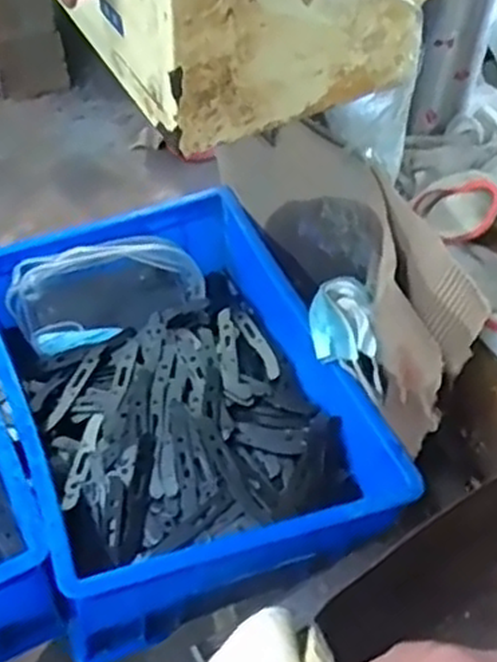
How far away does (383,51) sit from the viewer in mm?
533

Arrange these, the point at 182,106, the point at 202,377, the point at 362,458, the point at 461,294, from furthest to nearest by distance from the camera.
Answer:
the point at 202,377 → the point at 362,458 → the point at 461,294 → the point at 182,106

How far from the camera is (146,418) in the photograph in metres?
0.765

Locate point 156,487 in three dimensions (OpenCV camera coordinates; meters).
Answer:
(-0.084, 0.141, 0.723)

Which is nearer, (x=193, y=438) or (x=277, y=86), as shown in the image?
(x=277, y=86)

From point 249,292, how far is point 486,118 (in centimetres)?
34.1

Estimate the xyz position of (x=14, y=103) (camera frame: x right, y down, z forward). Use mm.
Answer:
(-672, -651, 2202)

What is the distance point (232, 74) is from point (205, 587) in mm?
400

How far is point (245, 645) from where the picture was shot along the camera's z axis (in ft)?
1.809

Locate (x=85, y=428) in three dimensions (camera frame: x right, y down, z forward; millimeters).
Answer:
(-158, 93, 770)

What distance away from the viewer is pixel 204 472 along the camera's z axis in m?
0.729

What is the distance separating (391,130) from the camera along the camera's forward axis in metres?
0.598

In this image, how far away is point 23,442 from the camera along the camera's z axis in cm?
65.2

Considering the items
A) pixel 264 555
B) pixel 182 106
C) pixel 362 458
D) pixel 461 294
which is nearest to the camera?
pixel 182 106

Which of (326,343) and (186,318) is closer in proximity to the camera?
(326,343)

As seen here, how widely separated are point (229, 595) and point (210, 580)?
0.071m

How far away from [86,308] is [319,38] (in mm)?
488

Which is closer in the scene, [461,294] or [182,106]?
[182,106]

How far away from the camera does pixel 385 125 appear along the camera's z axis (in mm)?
598

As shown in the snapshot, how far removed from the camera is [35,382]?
0.806 meters

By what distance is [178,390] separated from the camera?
30.98 inches

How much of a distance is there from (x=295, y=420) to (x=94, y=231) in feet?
0.953

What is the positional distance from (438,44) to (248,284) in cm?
36.5
